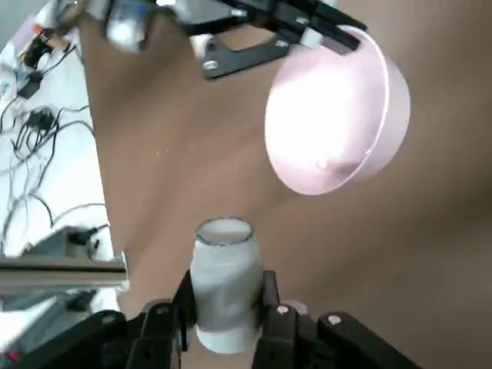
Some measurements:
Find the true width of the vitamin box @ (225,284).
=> ~3.0 cm
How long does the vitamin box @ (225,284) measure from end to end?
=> ~6.2 cm
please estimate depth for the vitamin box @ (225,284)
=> ~12.4 cm
